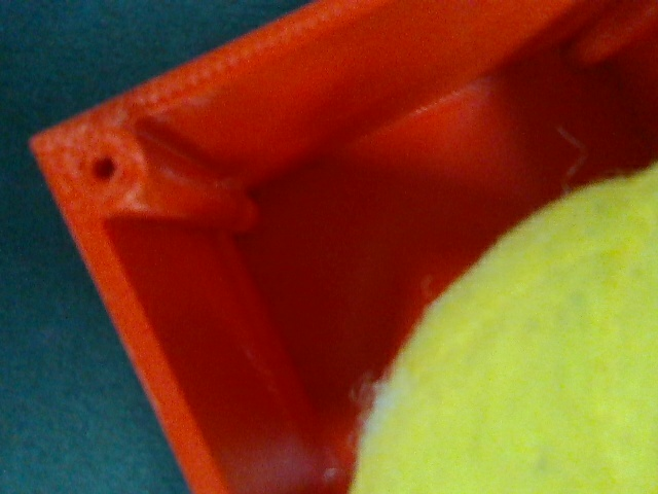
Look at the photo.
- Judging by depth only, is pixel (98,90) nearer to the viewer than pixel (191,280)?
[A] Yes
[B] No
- B
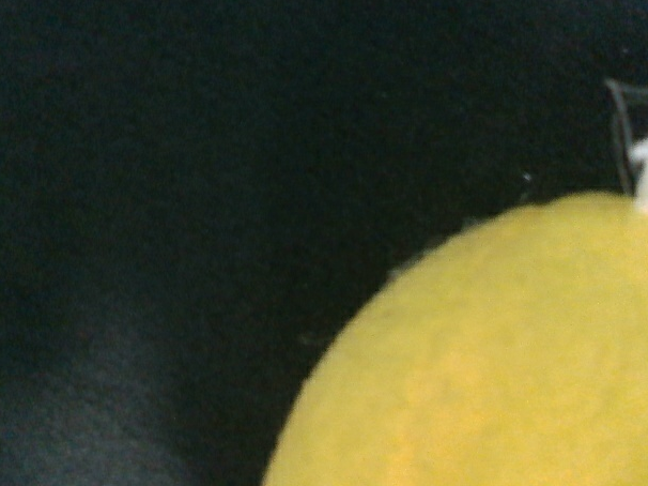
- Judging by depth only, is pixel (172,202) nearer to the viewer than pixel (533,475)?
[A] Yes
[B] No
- B
